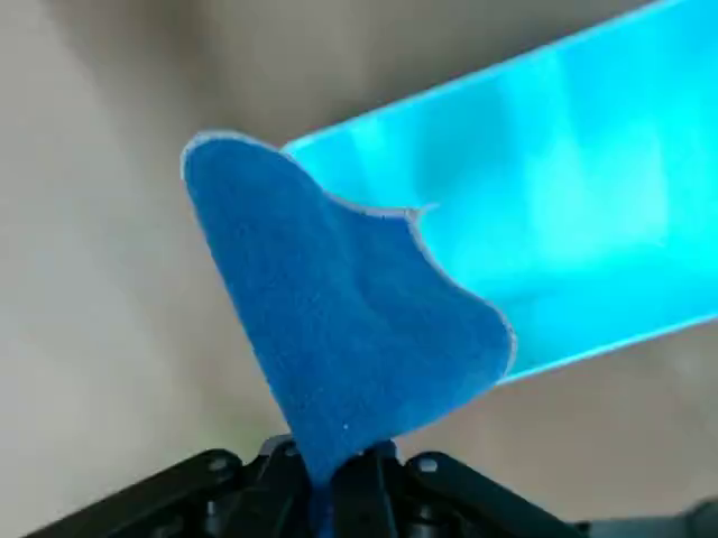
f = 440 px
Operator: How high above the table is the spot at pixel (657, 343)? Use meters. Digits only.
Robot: 0.000
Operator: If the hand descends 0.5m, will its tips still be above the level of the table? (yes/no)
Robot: No
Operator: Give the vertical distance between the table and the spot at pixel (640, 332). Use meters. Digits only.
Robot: 0.080
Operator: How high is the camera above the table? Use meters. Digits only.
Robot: 0.405
